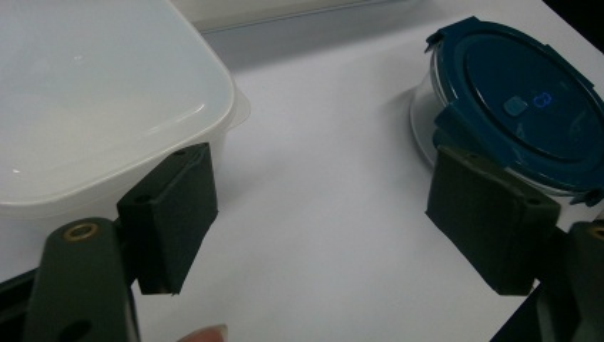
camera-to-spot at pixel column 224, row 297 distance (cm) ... 16.5
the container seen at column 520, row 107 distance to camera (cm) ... 20.5
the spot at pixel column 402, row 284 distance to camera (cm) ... 19.9
